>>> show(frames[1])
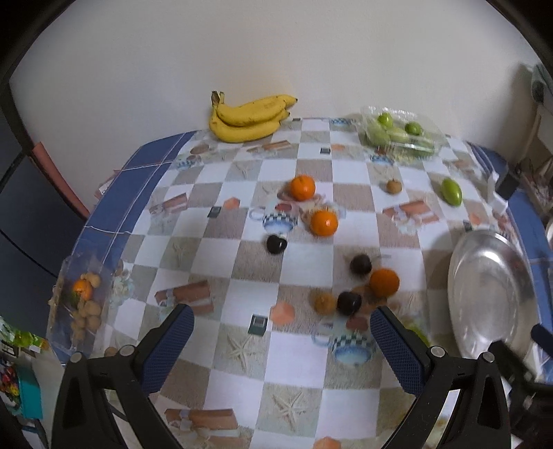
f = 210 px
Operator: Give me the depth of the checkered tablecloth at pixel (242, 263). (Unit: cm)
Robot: 29.0 cm
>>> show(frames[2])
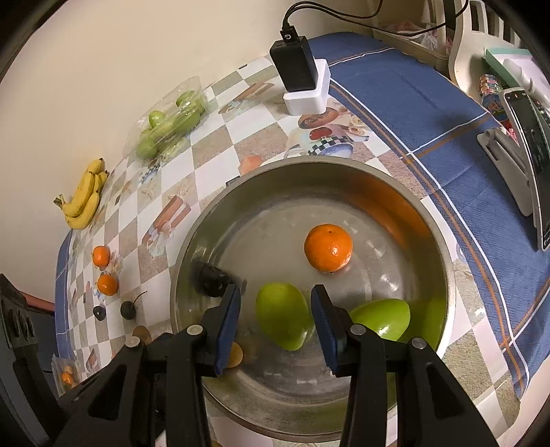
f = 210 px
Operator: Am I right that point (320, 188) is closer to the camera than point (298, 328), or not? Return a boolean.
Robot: false
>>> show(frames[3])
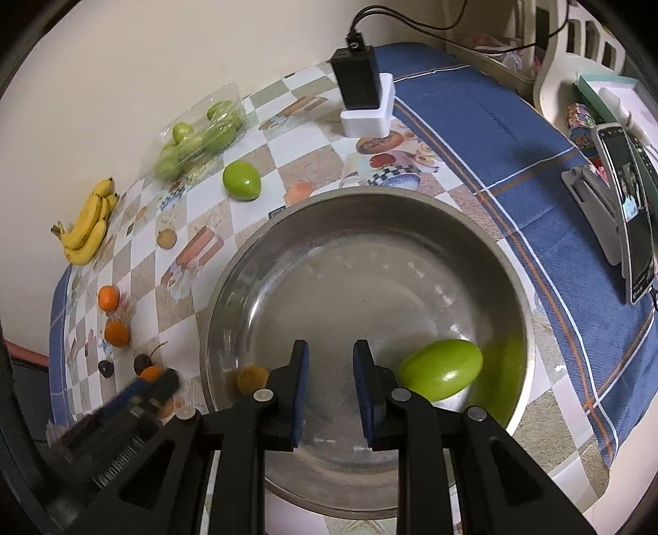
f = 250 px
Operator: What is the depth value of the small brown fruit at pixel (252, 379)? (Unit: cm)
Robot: 17.3 cm
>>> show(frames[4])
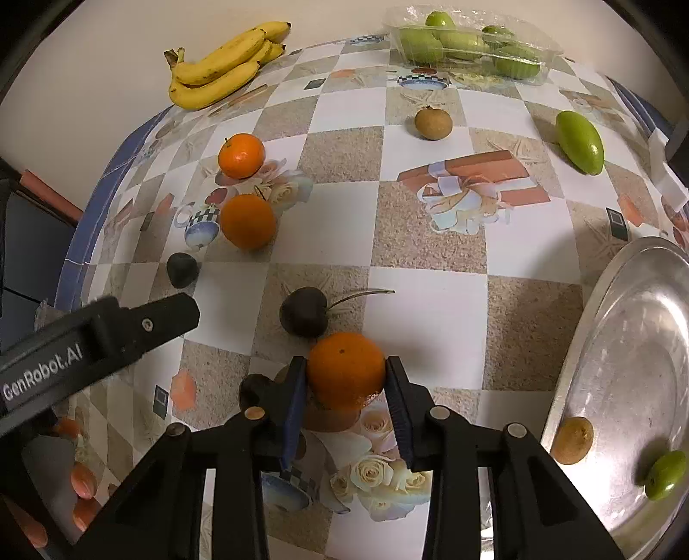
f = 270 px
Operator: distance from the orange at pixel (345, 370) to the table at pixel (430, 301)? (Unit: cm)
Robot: 6.1 cm
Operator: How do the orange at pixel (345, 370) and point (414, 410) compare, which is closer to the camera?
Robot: point (414, 410)
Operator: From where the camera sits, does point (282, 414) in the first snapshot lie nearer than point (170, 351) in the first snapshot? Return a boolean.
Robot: false
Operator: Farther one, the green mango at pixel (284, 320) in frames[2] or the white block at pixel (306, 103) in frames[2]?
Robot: the white block
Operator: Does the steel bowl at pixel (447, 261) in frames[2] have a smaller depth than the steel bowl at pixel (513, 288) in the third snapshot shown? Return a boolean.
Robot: true
